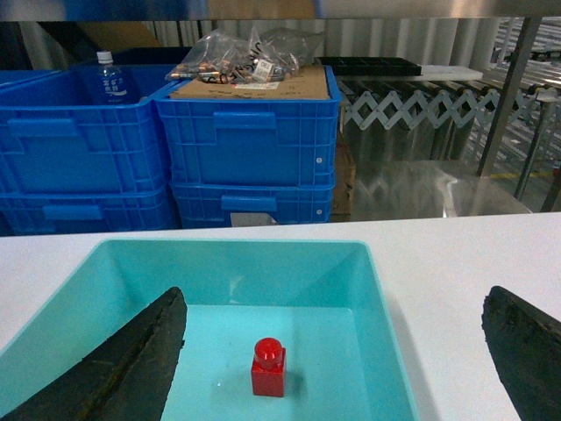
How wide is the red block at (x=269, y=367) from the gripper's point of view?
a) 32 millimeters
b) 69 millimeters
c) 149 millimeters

a

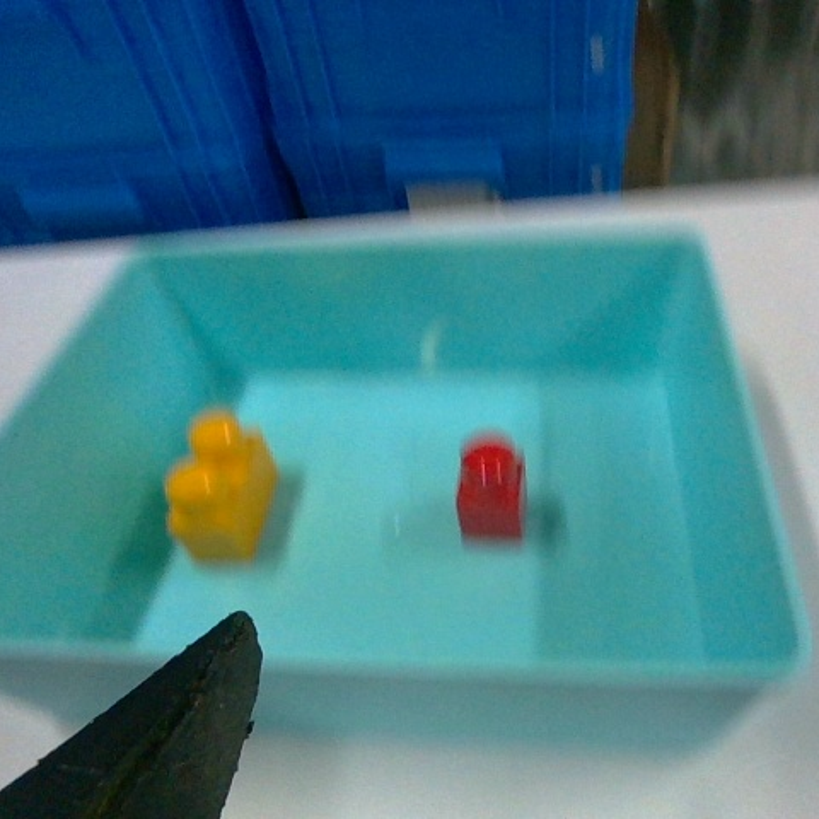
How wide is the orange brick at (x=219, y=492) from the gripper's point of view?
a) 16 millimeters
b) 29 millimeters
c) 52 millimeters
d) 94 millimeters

c

